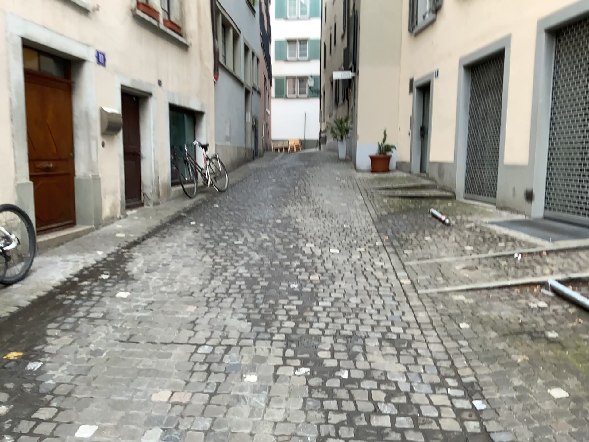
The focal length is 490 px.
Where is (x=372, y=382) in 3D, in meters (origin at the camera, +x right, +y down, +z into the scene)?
(0.46, 0.88, 2.67)

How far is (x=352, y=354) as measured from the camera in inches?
117

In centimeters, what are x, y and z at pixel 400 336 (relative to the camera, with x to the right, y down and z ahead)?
(73, 76, 323)

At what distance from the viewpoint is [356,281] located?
4.30 meters

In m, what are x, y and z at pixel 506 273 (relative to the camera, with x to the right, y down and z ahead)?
(1.91, 0.47, 4.31)

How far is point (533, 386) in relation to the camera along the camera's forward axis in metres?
2.58

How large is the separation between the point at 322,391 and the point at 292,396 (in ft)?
0.54

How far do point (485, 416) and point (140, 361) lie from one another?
1891 mm

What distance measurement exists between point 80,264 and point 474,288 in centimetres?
356

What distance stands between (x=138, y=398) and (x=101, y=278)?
200 cm

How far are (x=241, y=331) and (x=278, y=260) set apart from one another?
166cm

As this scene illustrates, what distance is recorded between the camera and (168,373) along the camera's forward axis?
274 centimetres

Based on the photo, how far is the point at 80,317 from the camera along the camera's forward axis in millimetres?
3424

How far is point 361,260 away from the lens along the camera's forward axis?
4.91 metres

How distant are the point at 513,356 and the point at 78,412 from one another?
95.1 inches

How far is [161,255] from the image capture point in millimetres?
4992

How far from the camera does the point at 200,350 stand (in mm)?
3000

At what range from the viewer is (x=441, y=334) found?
10.7 feet
